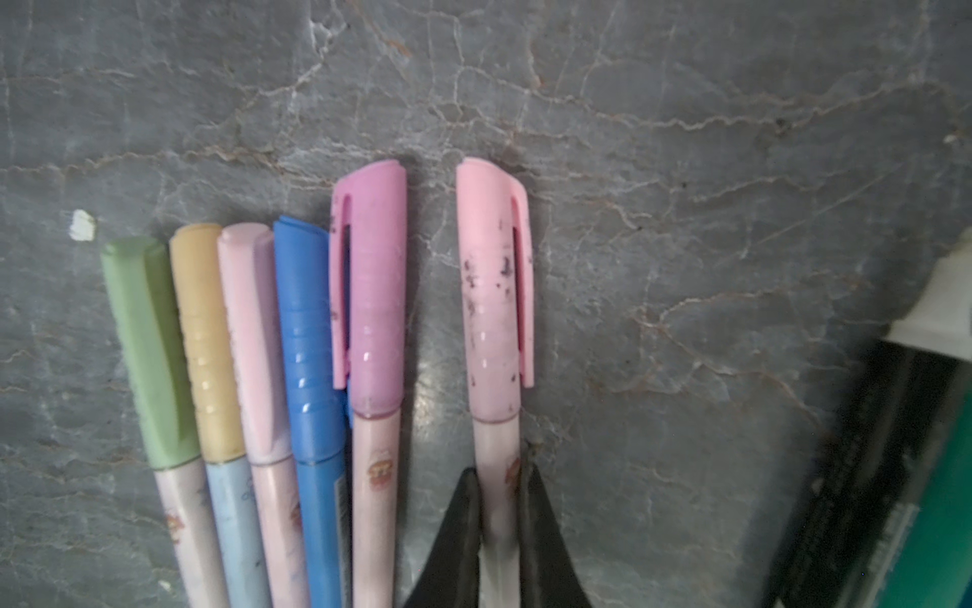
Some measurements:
Tell me the width of the pink cap at 369,207 in the real world. Reply in plain English. Answer: Maybe 0.7 inches.
Tell me the distance from the viewpoint to the pink cap at 369,207. Reply in plain English. Answer: 3.1 inches.
How long is the pink cap at 369,207 at its longest point? Reply in plain English. Answer: Around 2.2 inches long.
If I drew a straight line from the pink cap at 369,207 to the slim pink pen at 247,273, how long would it be? Reply in plain English. Answer: roughly 1.3 inches
